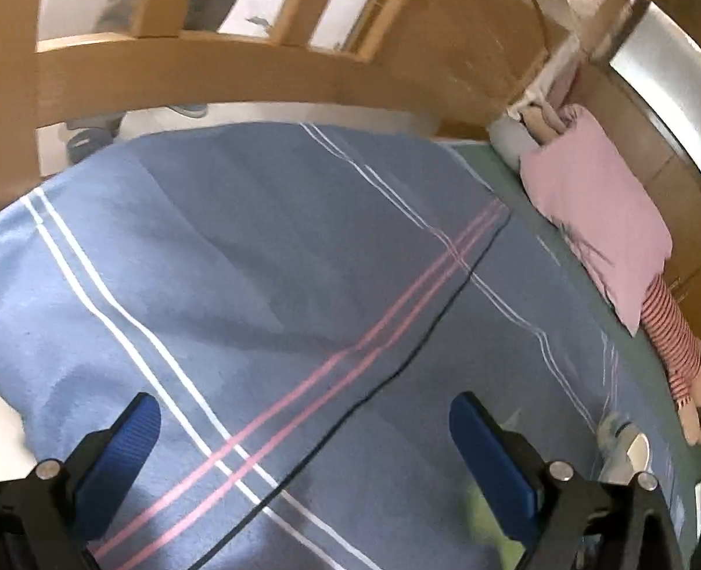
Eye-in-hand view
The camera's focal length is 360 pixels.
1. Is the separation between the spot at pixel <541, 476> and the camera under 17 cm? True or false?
True.
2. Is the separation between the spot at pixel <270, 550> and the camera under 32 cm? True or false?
True.
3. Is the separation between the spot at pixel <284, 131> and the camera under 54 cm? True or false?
True.
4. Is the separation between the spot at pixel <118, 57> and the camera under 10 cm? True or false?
False.
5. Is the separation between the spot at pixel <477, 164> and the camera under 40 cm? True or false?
False.
